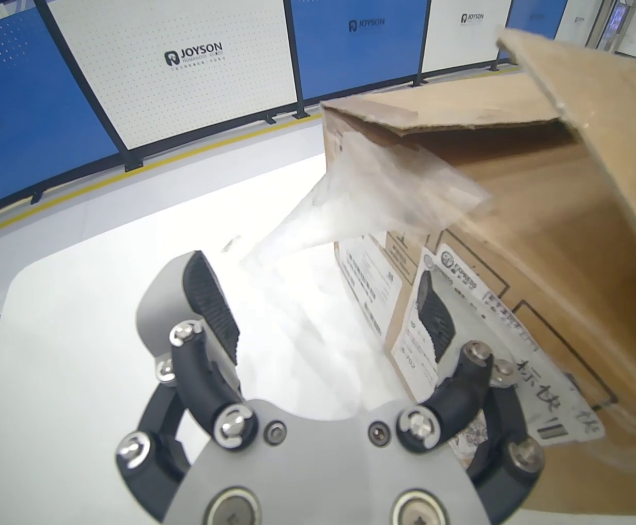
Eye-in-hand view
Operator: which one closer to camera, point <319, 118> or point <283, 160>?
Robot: point <283, 160>
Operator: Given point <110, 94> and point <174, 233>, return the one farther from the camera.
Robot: point <110, 94>
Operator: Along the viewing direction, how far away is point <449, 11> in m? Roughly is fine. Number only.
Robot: 2.1
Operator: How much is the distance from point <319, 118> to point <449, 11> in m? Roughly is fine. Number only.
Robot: 1.7
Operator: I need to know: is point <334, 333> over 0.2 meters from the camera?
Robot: Yes
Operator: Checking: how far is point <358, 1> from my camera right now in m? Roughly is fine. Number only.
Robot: 1.8
